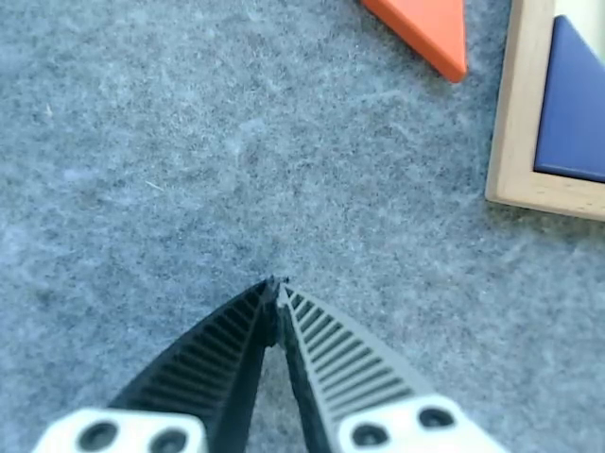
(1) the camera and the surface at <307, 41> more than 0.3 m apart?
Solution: Nope.
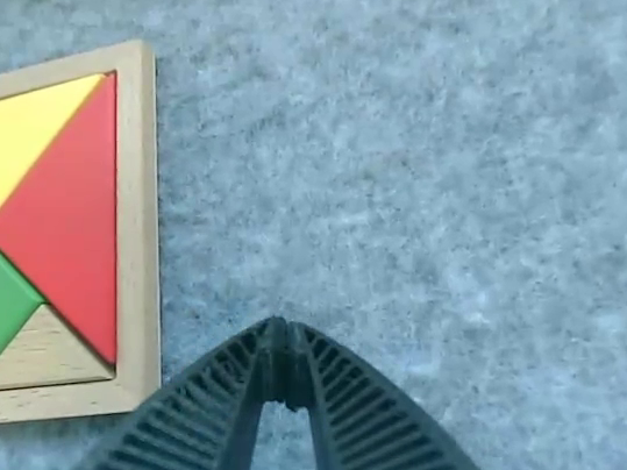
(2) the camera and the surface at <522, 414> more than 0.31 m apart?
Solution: Nope.
